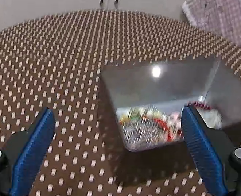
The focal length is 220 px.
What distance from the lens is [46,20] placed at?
15.47 inches

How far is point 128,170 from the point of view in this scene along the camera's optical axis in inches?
6.65

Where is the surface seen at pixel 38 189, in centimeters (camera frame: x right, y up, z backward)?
(-7.0, -8.4, -17.8)

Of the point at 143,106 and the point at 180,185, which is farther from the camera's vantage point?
the point at 143,106

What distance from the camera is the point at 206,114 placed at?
10.18 inches

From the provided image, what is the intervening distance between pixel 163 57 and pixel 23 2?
2.436 ft

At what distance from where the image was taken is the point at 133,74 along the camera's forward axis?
0.733 ft

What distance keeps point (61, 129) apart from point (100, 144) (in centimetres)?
4.3

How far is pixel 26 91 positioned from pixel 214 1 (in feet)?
3.203

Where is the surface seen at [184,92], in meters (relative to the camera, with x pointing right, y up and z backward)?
(0.078, 0.006, -0.268)

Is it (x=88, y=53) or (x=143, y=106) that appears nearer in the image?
(x=143, y=106)

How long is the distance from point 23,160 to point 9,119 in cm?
17.1

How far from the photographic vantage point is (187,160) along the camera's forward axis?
188 millimetres

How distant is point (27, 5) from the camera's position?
836 mm

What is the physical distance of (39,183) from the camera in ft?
0.599

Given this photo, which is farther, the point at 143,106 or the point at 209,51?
the point at 209,51

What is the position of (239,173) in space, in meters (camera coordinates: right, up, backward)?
(0.043, -0.030, -0.072)

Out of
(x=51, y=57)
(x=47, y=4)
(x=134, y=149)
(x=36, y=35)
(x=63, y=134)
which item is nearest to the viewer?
(x=134, y=149)

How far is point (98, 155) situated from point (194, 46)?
0.279m

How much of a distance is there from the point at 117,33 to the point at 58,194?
0.297 m

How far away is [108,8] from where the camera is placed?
3.131 ft

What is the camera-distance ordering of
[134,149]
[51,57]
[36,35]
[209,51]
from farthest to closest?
[209,51] > [36,35] > [51,57] > [134,149]

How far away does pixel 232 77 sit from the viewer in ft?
0.742
